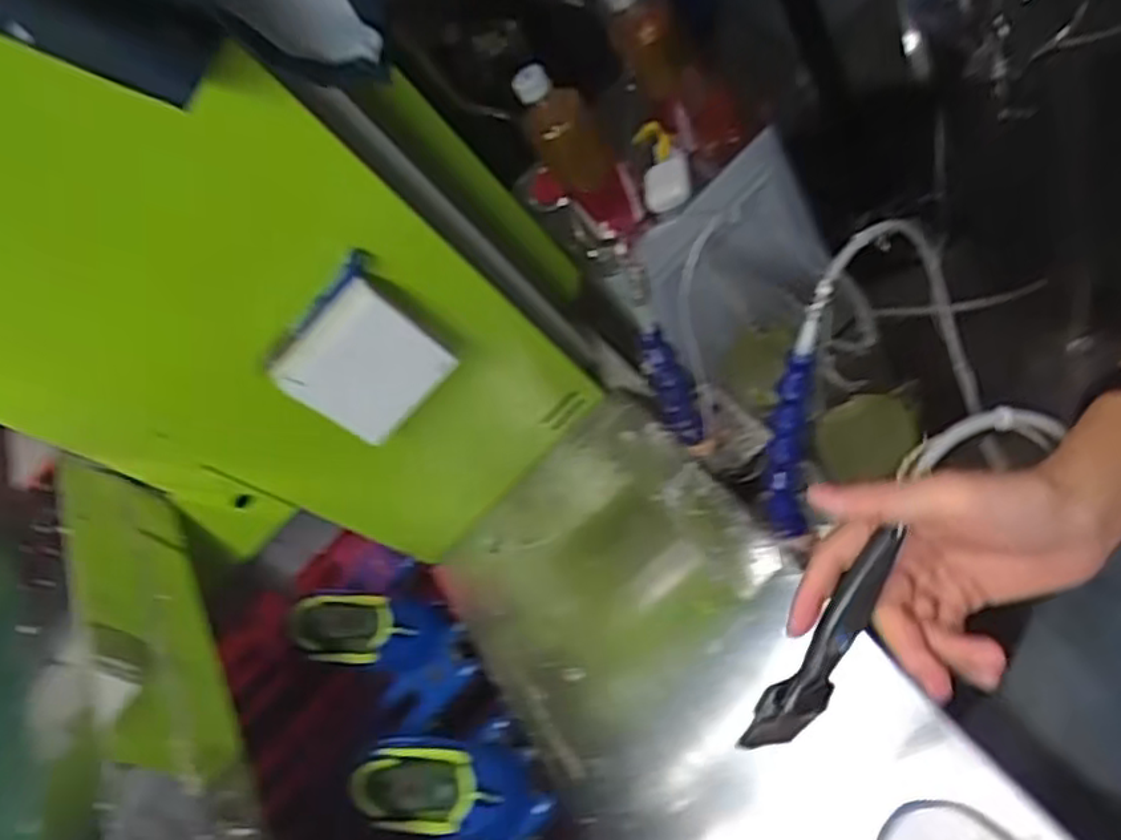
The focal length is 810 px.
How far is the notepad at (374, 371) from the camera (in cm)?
53.5
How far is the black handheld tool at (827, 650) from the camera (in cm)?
39.8
